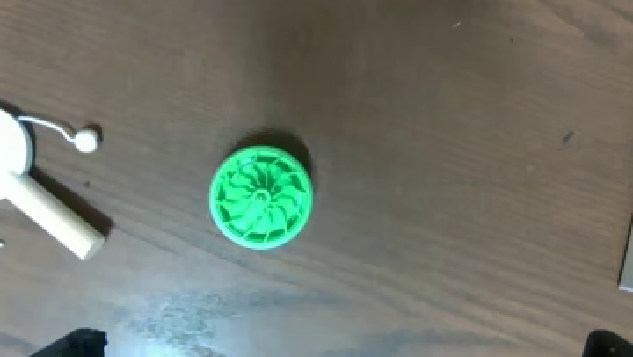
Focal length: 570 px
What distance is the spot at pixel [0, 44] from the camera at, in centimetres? ~30.2 centimeters
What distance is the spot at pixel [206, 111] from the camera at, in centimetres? ~31.1 centimeters
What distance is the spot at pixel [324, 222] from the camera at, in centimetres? ~31.6 centimeters
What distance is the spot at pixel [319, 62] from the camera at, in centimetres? ~31.6 centimeters
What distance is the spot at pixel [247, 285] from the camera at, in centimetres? ~31.3 centimeters
